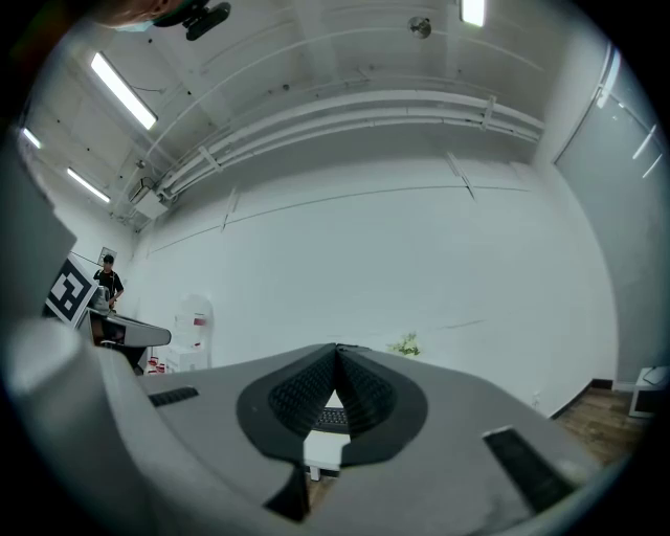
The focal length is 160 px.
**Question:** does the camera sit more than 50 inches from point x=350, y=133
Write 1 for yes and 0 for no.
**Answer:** 1

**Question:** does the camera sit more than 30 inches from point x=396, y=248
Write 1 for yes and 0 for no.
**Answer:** 1

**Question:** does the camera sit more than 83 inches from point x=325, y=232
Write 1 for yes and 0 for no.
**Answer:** 0

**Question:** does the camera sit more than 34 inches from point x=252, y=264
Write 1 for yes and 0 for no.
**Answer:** 1

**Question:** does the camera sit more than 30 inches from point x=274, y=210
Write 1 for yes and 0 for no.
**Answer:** 1

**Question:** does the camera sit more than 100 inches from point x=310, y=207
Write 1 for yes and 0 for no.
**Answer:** 0

